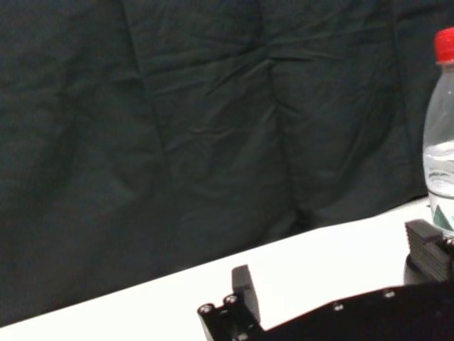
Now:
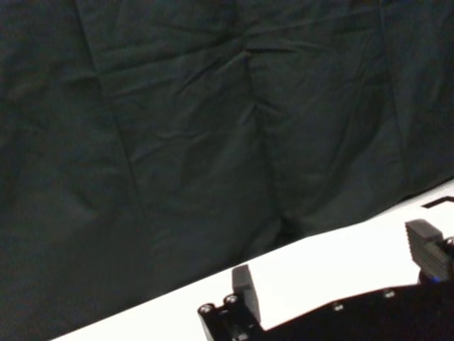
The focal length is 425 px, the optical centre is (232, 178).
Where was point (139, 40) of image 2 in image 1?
[177, 48]
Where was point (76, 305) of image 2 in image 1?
[114, 271]
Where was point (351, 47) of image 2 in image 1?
[365, 58]
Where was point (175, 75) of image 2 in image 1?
[206, 79]
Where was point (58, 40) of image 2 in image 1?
[111, 46]
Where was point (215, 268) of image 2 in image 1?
[233, 250]
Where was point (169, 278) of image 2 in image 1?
[193, 255]
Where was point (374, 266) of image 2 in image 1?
[372, 253]
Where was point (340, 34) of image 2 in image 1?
[355, 46]
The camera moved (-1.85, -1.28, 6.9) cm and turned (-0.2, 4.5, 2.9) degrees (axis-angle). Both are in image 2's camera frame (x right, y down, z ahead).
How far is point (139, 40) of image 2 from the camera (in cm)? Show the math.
Same point in image 1: (177, 48)
Lens distortion: small
With the camera's turn undone = (177, 48) rotated by (0.2, -4.5, -2.9) degrees = (136, 48)
Disparity in y = 48 - 40 = 8 px, too small to triangulate
Estimated depth ≈ 43.4 cm
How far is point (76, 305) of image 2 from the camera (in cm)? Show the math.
Same point in image 1: (114, 271)
Lens distortion: small
With the camera's turn undone = (114, 271) rotated by (0.2, -4.5, -2.9) degrees = (82, 279)
Disparity in y = 279 - 305 = -26 px
Pixels from centre = 279 - 178 = 101 px
Depth = (focal length * move down - pixels from centre * move ahead) / disparity = (425 * (-1.28) - 101 * 6.9) / (-26) = (-544 - 696.9) / (-26) = -1240.9 / (-26) = 47.7 cm
